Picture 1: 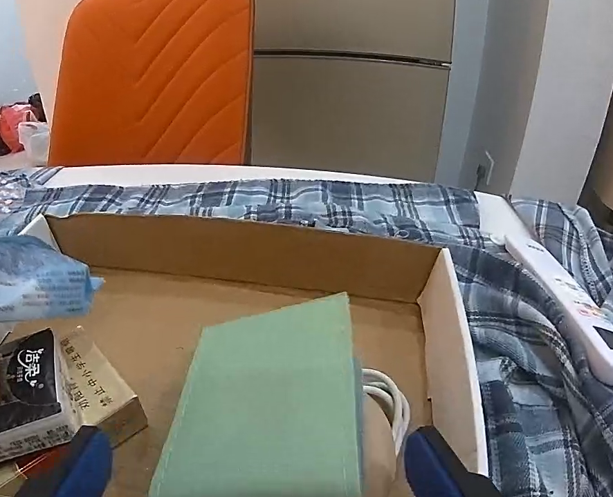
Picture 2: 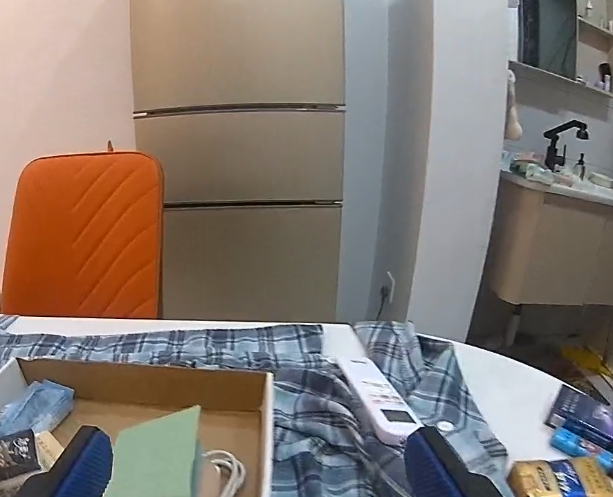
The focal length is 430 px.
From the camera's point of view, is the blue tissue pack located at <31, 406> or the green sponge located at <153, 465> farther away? The blue tissue pack
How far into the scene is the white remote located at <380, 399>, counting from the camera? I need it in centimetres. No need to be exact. About 32 cm
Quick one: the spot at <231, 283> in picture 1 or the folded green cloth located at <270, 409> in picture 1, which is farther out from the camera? The spot at <231, 283> in picture 1
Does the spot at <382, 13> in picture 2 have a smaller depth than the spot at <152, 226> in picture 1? No
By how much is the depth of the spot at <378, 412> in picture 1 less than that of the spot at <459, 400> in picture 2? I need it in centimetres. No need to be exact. 21 cm
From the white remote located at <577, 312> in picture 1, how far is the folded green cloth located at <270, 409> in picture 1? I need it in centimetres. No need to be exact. About 17 cm
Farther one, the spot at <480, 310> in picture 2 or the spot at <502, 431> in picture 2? The spot at <480, 310> in picture 2
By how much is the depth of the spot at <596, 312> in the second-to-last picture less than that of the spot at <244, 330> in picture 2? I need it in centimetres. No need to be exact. 26 cm
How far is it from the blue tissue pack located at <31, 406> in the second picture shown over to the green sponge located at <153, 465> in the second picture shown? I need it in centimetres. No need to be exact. About 13 cm
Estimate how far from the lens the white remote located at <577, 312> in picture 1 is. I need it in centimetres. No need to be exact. About 20 cm
